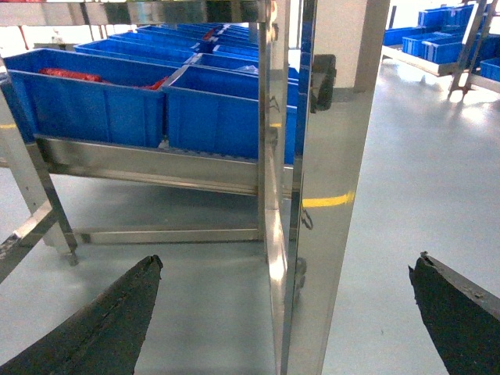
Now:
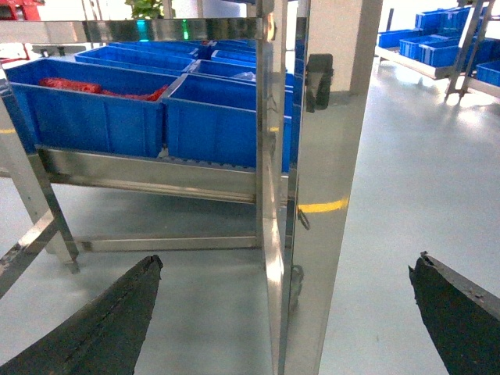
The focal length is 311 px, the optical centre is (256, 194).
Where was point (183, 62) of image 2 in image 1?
[185, 55]
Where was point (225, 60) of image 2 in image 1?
[227, 54]
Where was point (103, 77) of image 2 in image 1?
[103, 68]
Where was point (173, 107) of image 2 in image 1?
[173, 96]
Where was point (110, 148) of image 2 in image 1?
[110, 137]
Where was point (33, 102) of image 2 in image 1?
[31, 91]
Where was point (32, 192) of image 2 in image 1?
[30, 181]
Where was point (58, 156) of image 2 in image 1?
[56, 146]
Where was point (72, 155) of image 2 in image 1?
[71, 144]
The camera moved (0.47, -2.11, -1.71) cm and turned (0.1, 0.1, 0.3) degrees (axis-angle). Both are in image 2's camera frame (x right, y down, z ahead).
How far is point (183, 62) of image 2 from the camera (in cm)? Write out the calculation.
In image 1: (185, 55)
Lens distortion: small
Corrected for the turn = (185, 55) rotated by (-0.1, -0.1, -0.3) degrees = (184, 56)
Shift in y = 56 - 62 = -6 px, too small to triangulate
Estimated depth: about 145.9 cm
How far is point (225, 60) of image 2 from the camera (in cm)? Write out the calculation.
In image 1: (227, 54)
Lens distortion: small
Corrected for the turn = (227, 54) rotated by (-0.1, -0.1, -0.3) degrees = (226, 55)
Shift in y = 55 - 60 = -5 px, too small to triangulate
Estimated depth: about 161.3 cm
